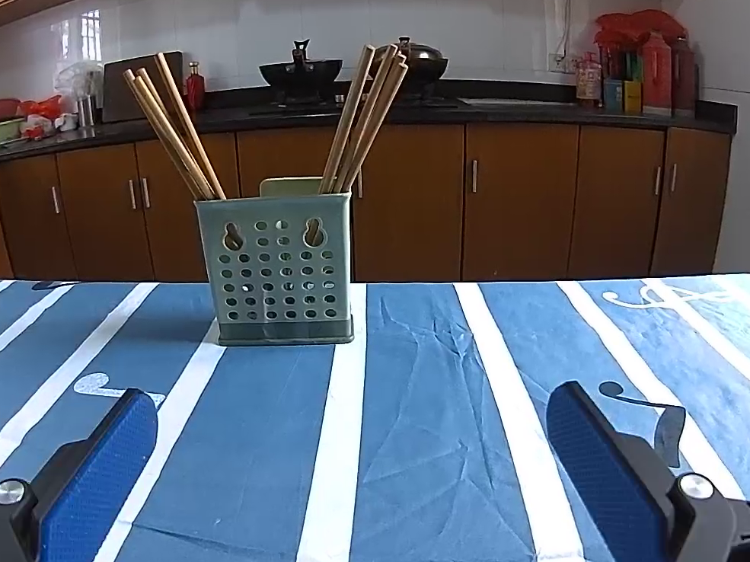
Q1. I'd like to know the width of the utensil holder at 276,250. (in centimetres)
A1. 12.9 centimetres

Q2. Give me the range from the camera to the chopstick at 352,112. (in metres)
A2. 0.348 metres

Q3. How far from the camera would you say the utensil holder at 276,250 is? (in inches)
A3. 15.9 inches

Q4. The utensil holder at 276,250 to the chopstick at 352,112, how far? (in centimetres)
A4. 13.6 centimetres

